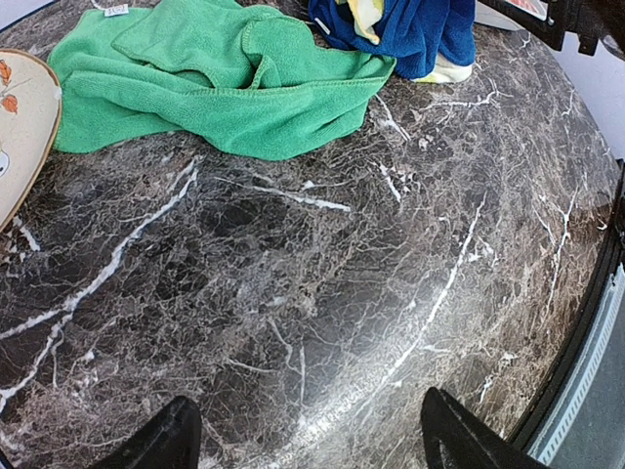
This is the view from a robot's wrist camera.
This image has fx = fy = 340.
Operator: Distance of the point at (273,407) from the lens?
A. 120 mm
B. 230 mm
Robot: B
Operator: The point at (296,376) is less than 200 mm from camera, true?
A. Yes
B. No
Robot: B
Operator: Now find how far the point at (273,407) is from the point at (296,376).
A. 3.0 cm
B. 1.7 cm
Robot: A
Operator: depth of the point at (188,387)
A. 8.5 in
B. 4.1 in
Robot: A
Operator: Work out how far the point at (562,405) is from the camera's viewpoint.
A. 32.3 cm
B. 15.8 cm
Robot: A
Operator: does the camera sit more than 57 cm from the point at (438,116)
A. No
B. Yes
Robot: A
